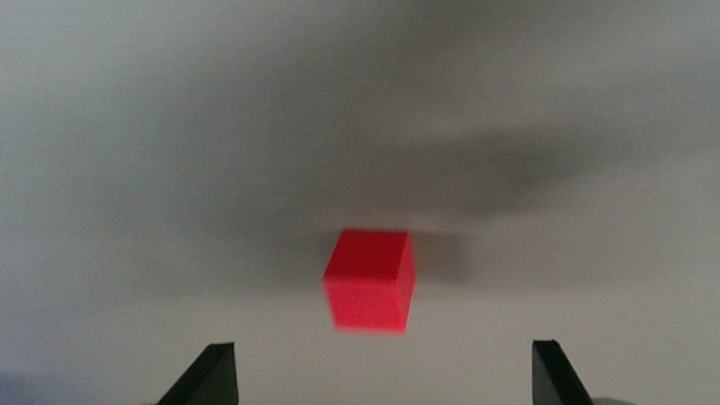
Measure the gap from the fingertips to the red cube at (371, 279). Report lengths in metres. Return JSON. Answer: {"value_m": 0.067}
